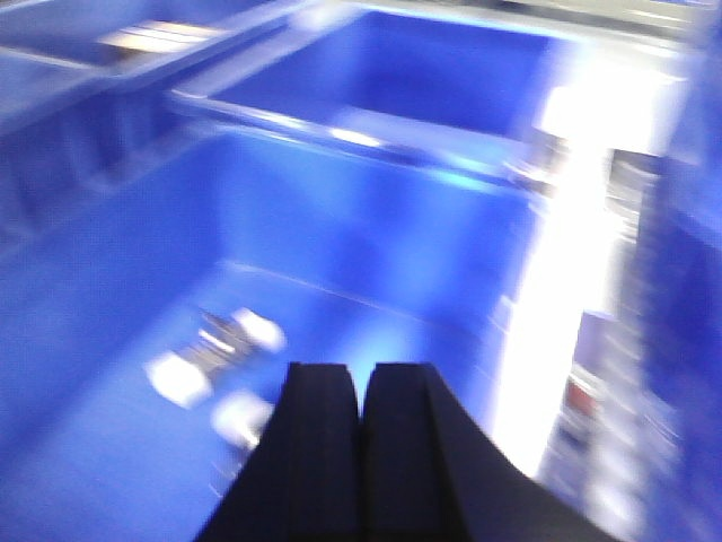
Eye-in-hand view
Which sits further from the lens, the spot at (178, 64) or the spot at (482, 308)?
The spot at (178, 64).
Which sits further from the lens, the spot at (232, 317) or the spot at (152, 390)?
The spot at (232, 317).
Which sits further from the lens, the spot at (143, 204) or the spot at (546, 521)?
The spot at (143, 204).
